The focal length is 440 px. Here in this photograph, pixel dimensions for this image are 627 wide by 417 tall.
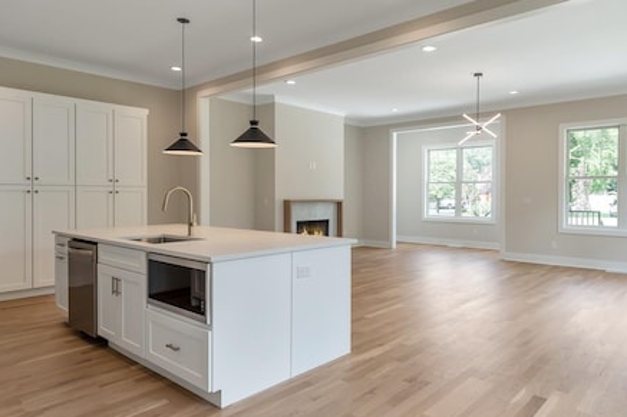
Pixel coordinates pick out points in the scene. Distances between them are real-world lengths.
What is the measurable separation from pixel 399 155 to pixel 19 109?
26.2 feet

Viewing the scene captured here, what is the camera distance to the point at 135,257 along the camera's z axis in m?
3.12

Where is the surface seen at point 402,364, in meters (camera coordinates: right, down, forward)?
(0.64, 1.10, 3.11)

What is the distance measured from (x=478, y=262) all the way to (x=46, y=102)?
666 cm

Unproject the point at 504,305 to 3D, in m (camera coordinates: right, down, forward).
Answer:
(2.06, 1.05, 4.61)

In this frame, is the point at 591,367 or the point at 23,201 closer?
the point at 591,367

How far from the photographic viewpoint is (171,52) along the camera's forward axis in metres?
5.30

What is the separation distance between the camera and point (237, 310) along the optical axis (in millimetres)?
2647

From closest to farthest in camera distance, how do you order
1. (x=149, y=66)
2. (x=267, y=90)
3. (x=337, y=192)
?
(x=149, y=66) < (x=267, y=90) < (x=337, y=192)

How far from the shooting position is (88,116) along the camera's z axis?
555 cm

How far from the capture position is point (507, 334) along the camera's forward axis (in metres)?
3.69

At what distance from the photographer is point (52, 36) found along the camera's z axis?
486 cm

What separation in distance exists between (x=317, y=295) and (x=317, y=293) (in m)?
0.02

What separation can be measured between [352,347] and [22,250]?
393 cm

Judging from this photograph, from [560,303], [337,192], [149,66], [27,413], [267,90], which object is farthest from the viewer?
[337,192]

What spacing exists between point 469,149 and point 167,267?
8233 millimetres

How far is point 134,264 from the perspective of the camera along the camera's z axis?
3144 mm

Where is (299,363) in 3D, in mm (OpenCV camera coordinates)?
(-82, 1028, 3000)

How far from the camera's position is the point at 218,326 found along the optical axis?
2.57 metres

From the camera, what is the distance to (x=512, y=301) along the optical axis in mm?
4782

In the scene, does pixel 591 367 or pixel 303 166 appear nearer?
pixel 591 367

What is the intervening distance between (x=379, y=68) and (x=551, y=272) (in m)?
4.05

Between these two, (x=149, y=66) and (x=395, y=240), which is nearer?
(x=149, y=66)
